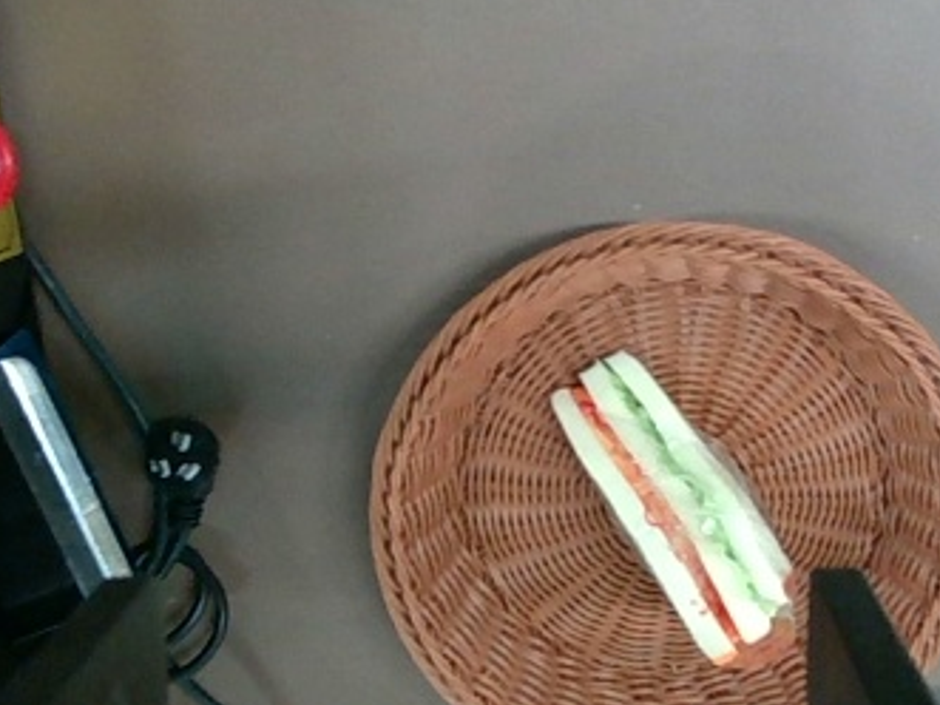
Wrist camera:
The side of the gripper that the sandwich at (674, 504) is on is the right.
The gripper's remaining advance to be level with the sandwich at (674, 504) is 30.6 cm.
